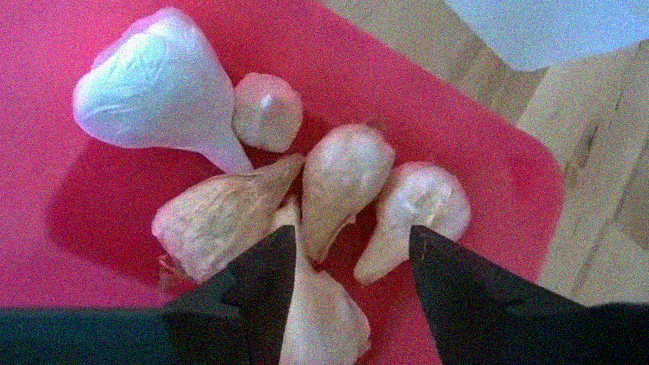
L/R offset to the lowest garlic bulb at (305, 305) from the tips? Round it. 2 cm to the left
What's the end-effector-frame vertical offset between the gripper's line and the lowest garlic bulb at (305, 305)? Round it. 3 cm down
